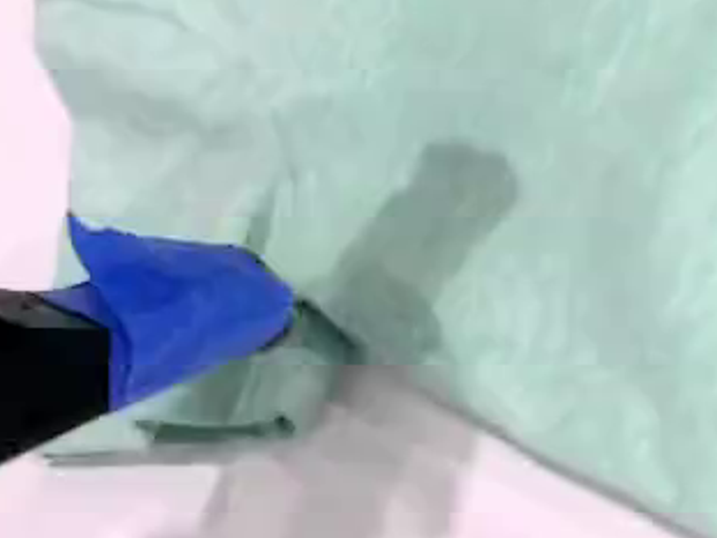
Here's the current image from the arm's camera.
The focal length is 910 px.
- Camera distance of the point at (556, 469)?
- 16.4 centimetres
- If I'm looking through this camera, how far away is the point at (459, 398)?
- 18.2 centimetres
- How far off is the point at (220, 451) from the point at (388, 331)?
- 5.4 centimetres
- Depth estimate for the point at (376, 416), please.
- 19.3 centimetres
- What's farther from the viewpoint: the point at (443, 421) or the point at (220, 451)?
- The point at (220, 451)
- Please tell me the depth of the point at (388, 331) as seen from the camera.
- 19.8 centimetres
- Please tell me the depth of the point at (346, 329) as seen from the camera.
- 20.5 centimetres
- Taking depth into account, what's the distance between the point at (556, 469) and the point at (376, 416)?
- 4.3 centimetres
